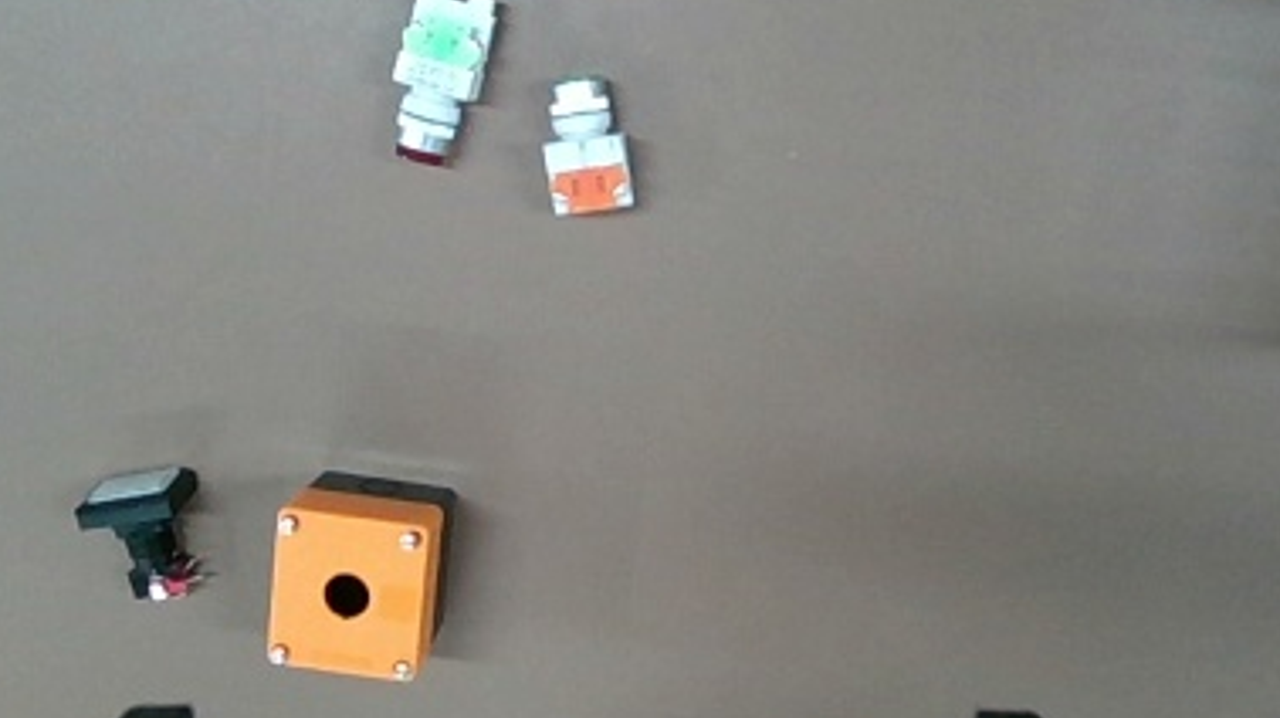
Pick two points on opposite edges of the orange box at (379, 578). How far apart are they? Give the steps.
Real span ≈ 7.7 cm
Edges: (276, 563), (440, 587)
Span in the image = sqrt((440 - 276)^2 + (587 - 563)^2) = 166 px
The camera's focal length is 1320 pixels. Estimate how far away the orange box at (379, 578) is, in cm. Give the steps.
Depth = focal length * real span / span in the image = 1320 * 7.7 / 166 = 61.2 cm
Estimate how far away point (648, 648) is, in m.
0.672
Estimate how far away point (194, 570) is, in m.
0.673
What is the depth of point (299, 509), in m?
0.608
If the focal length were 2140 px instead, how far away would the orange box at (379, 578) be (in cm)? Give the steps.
Depth = focal length * real span / span in the image = 2140 * 7.7 / 166 = 99.3 cm
